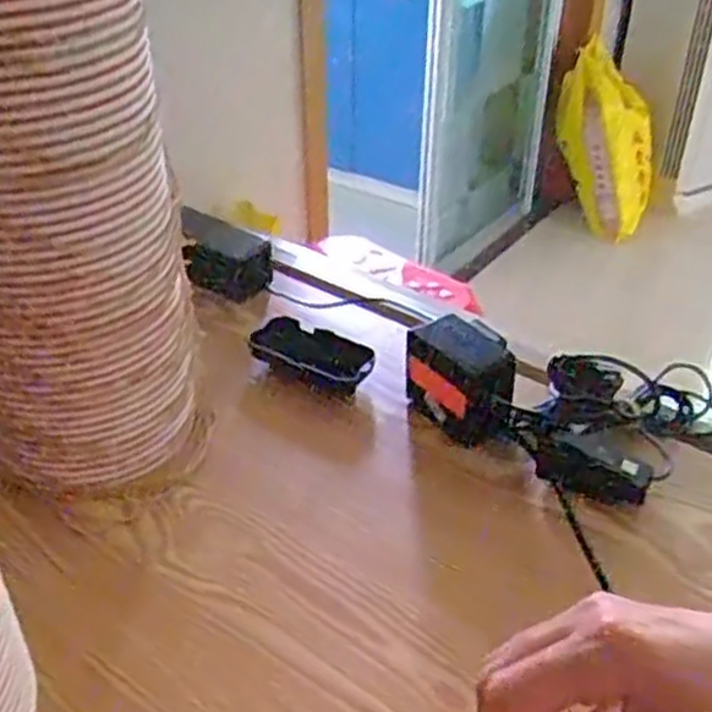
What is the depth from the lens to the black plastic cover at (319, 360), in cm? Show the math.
Edges: (253, 331), (365, 379)
True size across the view ≈ 10.3 cm
Size in the image = √((365 - 253)² + (379 - 331)²) = 122 px
Focal length ≈ 850 px
Depth = focal length × true size / size in the image = 850 × 10.3 / 122 = 71.8 cm
